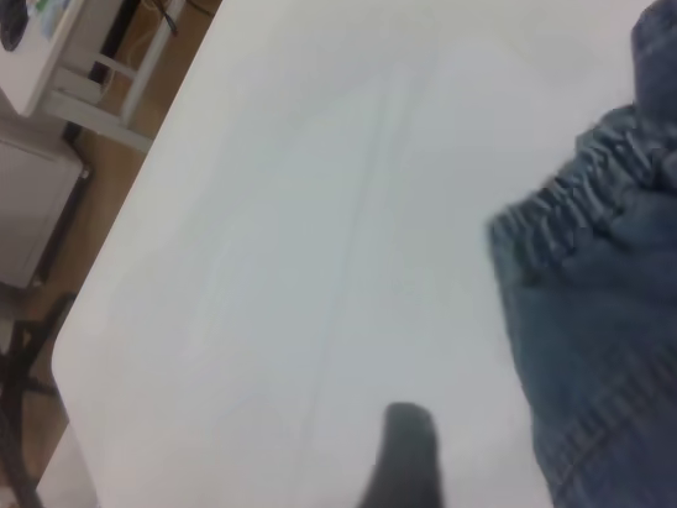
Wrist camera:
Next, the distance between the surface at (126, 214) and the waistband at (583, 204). About 48.3 centimetres, straight-line.
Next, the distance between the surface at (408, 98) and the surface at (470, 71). About 4.6 centimetres, straight-line.
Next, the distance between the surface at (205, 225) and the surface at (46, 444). About 245.7 centimetres, straight-line.
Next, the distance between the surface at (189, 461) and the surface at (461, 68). About 31.6 centimetres, straight-line.
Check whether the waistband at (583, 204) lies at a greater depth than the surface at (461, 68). No
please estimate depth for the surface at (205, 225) 59.0 centimetres.
